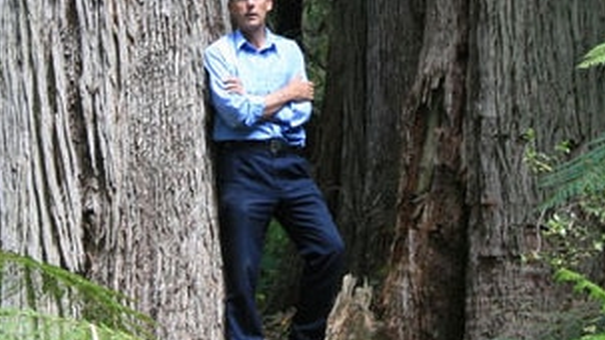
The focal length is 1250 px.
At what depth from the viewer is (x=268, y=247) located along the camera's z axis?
10845mm

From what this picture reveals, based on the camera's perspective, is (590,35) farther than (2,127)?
Yes

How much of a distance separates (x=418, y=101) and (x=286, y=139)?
856 mm

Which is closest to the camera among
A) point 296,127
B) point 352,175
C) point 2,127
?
point 2,127

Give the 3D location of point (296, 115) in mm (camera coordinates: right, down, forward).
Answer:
(-27, -249, 5652)

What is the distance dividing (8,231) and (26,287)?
32 cm

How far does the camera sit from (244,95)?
5.25 meters

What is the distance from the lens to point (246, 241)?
17.6 feet

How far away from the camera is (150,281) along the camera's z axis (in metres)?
4.94

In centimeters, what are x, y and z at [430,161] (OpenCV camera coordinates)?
(62, -4, 609)

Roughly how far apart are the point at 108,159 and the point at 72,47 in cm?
45

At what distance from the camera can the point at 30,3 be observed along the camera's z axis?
4.71 meters

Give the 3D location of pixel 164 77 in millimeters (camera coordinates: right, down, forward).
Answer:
(-551, -372, 4990)

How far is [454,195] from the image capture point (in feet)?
19.7

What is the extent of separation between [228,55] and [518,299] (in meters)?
1.73

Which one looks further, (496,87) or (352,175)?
(352,175)

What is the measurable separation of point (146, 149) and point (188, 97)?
322mm

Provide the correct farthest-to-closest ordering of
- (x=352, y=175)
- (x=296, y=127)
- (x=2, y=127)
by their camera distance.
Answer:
(x=352, y=175) > (x=296, y=127) > (x=2, y=127)

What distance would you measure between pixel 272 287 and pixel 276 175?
11.4ft

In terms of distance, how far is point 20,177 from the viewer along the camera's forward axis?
468 cm

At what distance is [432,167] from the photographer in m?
6.08

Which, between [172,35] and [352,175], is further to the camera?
[352,175]

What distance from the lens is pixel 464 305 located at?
19.6 feet
